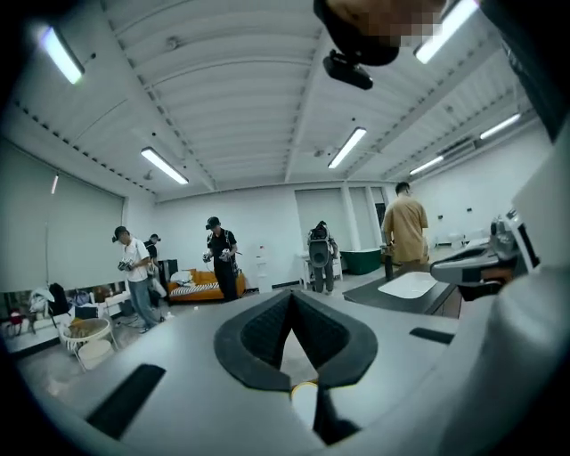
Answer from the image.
<question>distance camera the spot at pixel (231, 293)
(Unit: feet) Return JSON.</question>
<answer>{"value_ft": 6.2}</answer>
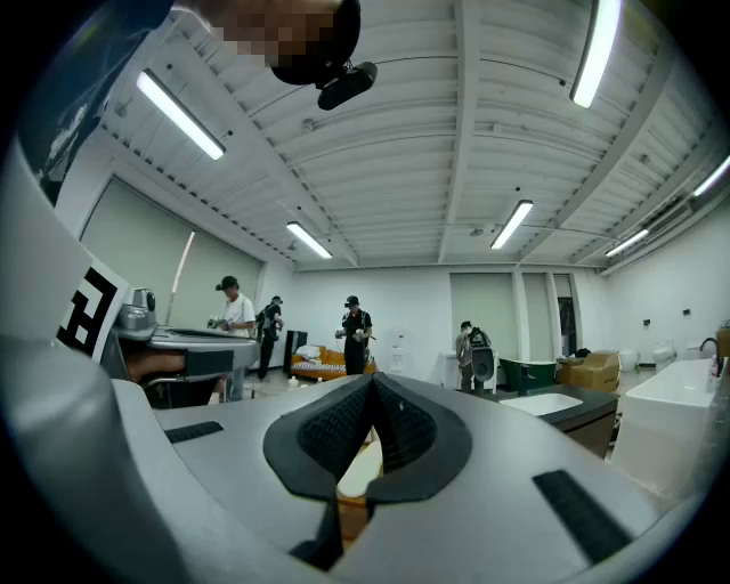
<question>distance camera the spot at pixel (384, 218)
(Unit: feet) Return JSON.</question>
<answer>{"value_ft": 8.2}</answer>
